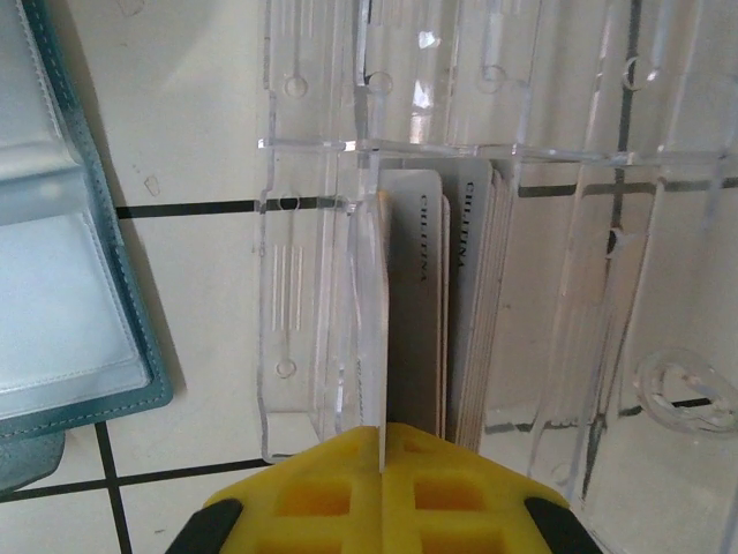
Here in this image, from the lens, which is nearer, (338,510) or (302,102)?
(338,510)

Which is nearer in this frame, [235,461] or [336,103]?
[336,103]

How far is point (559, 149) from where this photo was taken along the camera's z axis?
167mm

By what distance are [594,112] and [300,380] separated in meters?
0.147

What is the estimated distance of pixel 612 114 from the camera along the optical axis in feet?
0.550

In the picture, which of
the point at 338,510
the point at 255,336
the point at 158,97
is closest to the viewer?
the point at 338,510

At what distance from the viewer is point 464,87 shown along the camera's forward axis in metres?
0.156

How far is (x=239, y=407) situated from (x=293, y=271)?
2.21 inches

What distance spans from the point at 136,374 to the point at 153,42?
0.352 ft

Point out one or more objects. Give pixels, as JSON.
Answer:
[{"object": "clear plastic tray", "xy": [307, 346]}]

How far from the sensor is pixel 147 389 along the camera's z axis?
0.520ft

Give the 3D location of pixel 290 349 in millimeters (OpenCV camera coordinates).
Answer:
(-29, 25, 168)

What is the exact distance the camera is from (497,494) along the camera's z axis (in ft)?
0.208

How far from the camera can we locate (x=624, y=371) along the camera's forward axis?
0.196m

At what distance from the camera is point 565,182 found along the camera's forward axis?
17.1cm

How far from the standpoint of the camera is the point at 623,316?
189mm

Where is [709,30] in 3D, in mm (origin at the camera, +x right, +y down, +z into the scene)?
(126, -92, 166)

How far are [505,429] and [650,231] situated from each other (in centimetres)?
10.1
